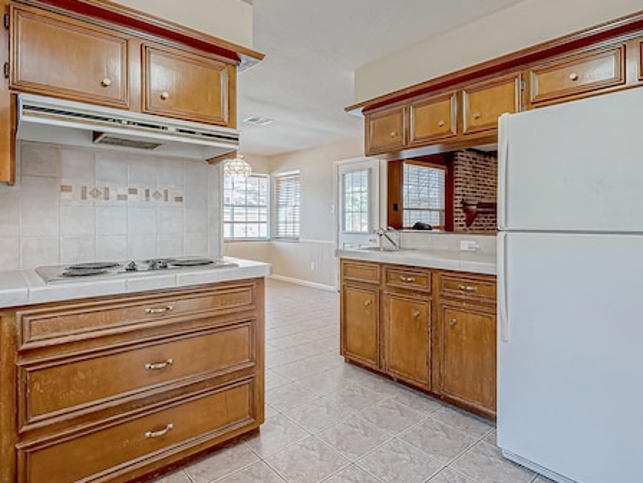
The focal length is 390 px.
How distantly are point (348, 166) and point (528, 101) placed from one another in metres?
3.88

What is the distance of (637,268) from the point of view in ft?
5.06

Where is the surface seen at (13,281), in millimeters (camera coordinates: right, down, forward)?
(-1278, 158, 1613)

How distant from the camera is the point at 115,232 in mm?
2235

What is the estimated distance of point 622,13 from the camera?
1.93 metres

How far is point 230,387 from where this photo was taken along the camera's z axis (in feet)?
6.88

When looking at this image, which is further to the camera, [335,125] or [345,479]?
[335,125]

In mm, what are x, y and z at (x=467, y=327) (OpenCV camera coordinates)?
(899, 518, 2418)

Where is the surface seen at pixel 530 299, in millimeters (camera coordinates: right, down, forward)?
(996, 271, 1861)

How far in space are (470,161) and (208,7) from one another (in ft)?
7.74

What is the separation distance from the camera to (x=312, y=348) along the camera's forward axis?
148 inches

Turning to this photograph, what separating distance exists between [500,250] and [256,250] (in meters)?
6.14

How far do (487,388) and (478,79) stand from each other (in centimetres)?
196

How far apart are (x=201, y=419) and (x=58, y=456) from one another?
603 millimetres

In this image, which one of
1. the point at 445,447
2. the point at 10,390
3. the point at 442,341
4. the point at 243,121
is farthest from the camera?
the point at 243,121

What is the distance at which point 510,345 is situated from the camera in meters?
1.95

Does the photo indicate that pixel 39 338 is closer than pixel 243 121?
Yes

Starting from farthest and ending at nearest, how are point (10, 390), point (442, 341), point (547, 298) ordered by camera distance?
point (442, 341), point (547, 298), point (10, 390)

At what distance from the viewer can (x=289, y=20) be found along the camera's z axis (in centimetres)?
252

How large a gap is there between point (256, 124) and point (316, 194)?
191cm

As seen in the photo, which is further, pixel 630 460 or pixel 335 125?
pixel 335 125

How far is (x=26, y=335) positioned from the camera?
4.93 feet

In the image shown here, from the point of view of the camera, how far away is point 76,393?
1.63 m
